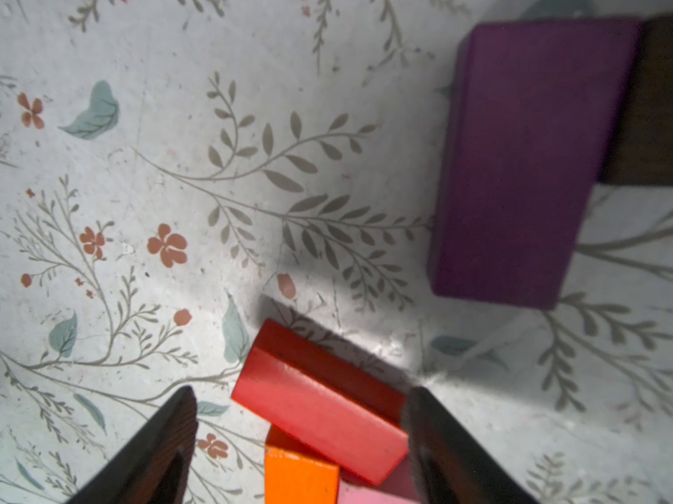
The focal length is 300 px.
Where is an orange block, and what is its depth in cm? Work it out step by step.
Position in the image: (301, 476)
Edges: (264, 464), (336, 464)
Span in pixels = 336 − 264 = 72 px
Actual span ≈ 2.8 cm
Distance from the camera = focal length × actual span / span in pixels = 300 × 2.8 / 72 = 11.7 cm
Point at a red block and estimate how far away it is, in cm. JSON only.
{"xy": [320, 414], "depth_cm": 10.1}
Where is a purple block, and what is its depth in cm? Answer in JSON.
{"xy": [527, 157], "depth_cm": 6.4}
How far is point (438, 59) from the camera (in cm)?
7.5
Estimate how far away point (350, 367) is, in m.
0.106
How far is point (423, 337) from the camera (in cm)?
9.9
